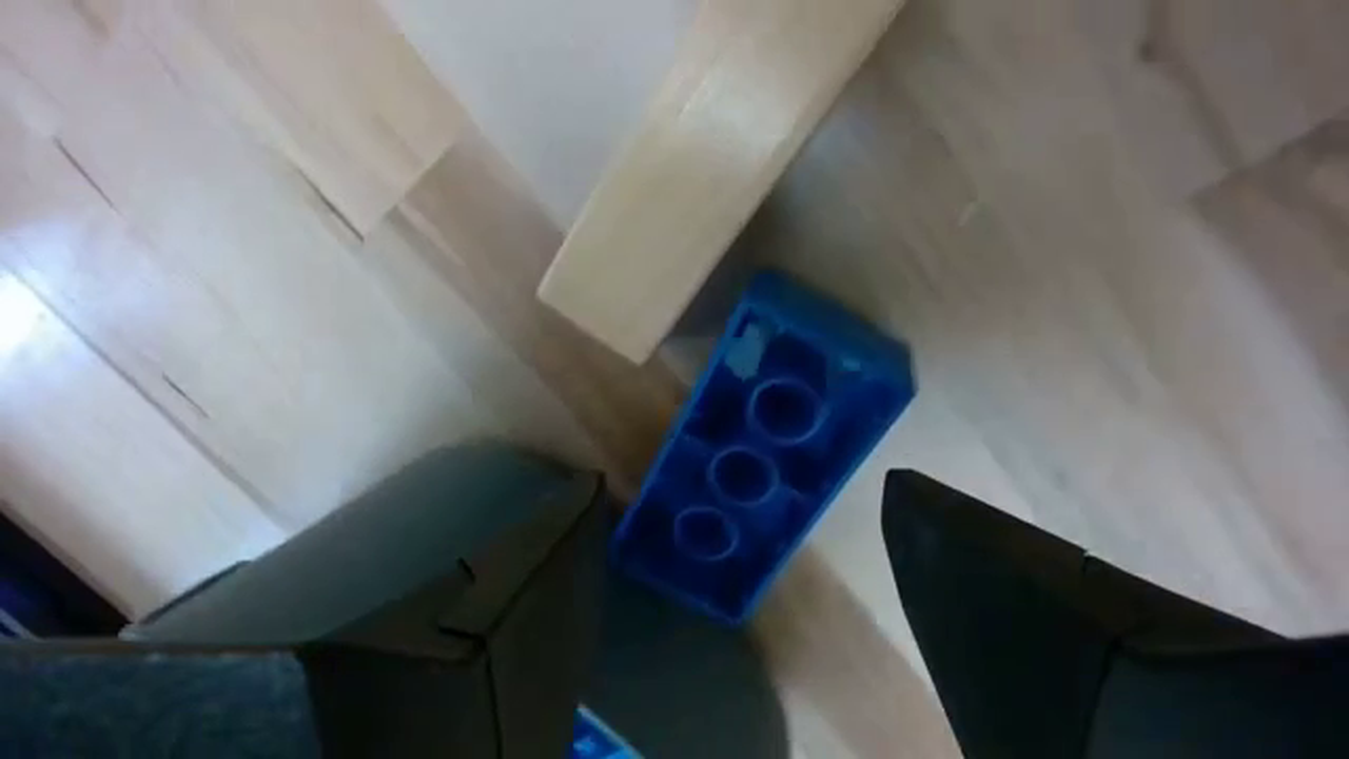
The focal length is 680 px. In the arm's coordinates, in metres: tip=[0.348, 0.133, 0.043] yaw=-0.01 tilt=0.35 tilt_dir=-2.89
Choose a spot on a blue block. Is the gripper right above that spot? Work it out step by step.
Blue block: pixel (764, 448)
Going straight down, the gripper lands at: (765, 459)
Error right in the image ≈ 0.000 m
Error up in the image ≈ 0.002 m
Image right, in the arm's axes = (cos(yaw), sin(yaw)) = (cos(-0.01), sin(-0.01)) = (1.000, -0.010)
Image up, in the arm's axes = (-sin(yaw), cos(yaw)) = (0.010, 1.000)
Move = error right × image right + error up × image up = 0.000 × (1.000, -0.010) + 0.002 × (0.010, 1.000) = (0.000, 0.002) m
Goal = tip + move = (0.348, 0.133) + (0.000, 0.002) = (0.348, 0.135) m
Distance to move = √(0.000² + 0.002²) = 0.002 m
Lined up (within 0.02 m)? 0.002 < 0.02, so yes
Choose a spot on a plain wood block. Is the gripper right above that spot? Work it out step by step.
Plain wood block: pixel (707, 163)
Going straight down, the gripper lands at: (765, 459)
Error right in the image ≈ -0.013 m
Error up in the image ≈ 0.050 m
Image right, in the arm's axes = (cos(yaw), sin(yaw)) = (cos(-0.01), sin(-0.01)) = (1.000, -0.010)
Image up, in the arm's axes = (-sin(yaw), cos(yaw)) = (0.010, 1.000)
Move = error right × image right + error up × image up = -0.013 × (1.000, -0.010) + 0.050 × (0.010, 1.000) = (-0.012, 0.050) m
Goal = tip + move = (0.348, 0.133) + (-0.012, 0.050) = (0.336, 0.183) m
Distance to move = √((-0.012)² + 0.050²) = 0.051 m
Lined up (within 0.02 m)? 0.051 ≥ 0.02, so no
